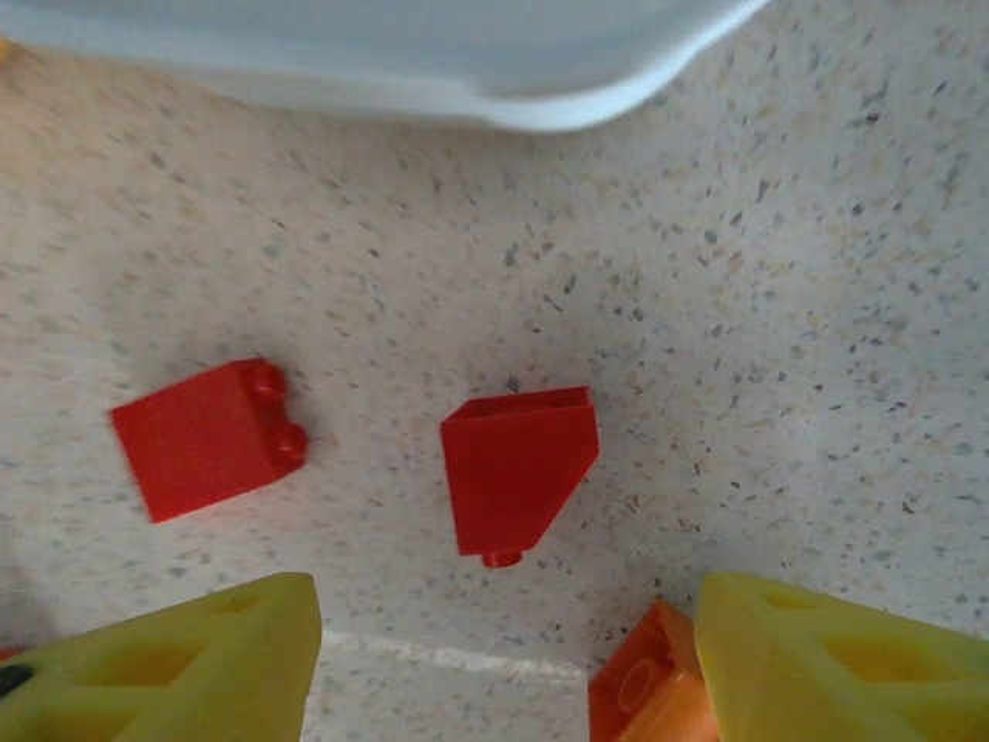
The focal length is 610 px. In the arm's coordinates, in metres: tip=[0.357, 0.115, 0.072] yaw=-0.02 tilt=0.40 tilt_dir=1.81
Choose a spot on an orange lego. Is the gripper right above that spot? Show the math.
Orange lego: at (646, 696)
Where the gripper would land: (522, 533)
Gap right in the picture ≈ 0.026 m
Gap up in the picture ≈ -0.036 m
Picture right, in the arm's axes = (cos(yaw), sin(yaw)) = (cos(-0.02), sin(-0.02)) = (1.000, -0.020)
Picture up, in the arm's axes = (-sin(yaw), cos(yaw)) = (0.020, 1.000)
Move = gap right × picture right + gap up × picture up = 0.026 × (1.000, -0.020) + (-0.036) × (0.020, 1.000) = (0.025, -0.037) m
Goal = tip + move = (0.357, 0.115) + (0.025, -0.037) = (0.382, 0.078) m
Length of the move = √(0.025² + (-0.037)²) = 0.045 m
Lined up (within 0.02 m)? 0.045 ≥ 0.02, so no
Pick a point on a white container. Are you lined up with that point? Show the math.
White container: at (527, 65)
Where the gripper would land: (522, 533)
Gap right in the picture ≈ 0.004 m
Gap up in the picture ≈ 0.077 m
Picture right, in the arm's axes = (cos(yaw), sin(yaw)) = (cos(-0.02), sin(-0.02)) = (1.000, -0.020)
Picture up, in the arm's axes = (-sin(yaw), cos(yaw)) = (0.020, 1.000)
Move = gap right × picture right + gap up × picture up = 0.004 × (1.000, -0.020) + 0.077 × (0.020, 1.000) = (0.006, 0.077) m
Goal = tip + move = (0.357, 0.115) + (0.006, 0.077) = (0.363, 0.192) m
Length of the move = √(0.006² + 0.077²) = 0.077 m
Lined up (within 0.02 m)? 0.077 ≥ 0.02, so no
